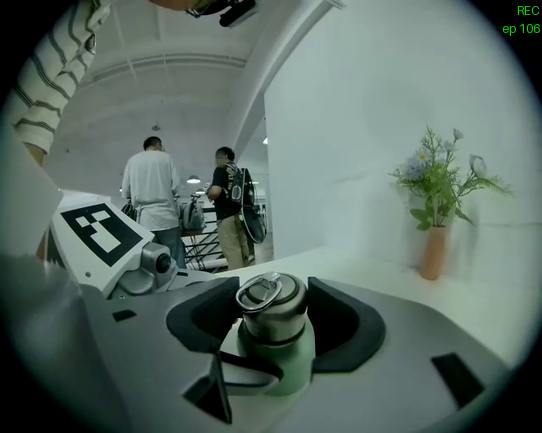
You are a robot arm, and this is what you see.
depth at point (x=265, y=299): 3 inches
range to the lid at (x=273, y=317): 3 inches
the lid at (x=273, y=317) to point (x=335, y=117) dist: 26 inches
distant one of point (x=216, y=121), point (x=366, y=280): point (x=216, y=121)
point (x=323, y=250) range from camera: 20 inches
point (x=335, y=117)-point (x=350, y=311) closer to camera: point (x=350, y=311)
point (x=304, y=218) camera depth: 28 inches
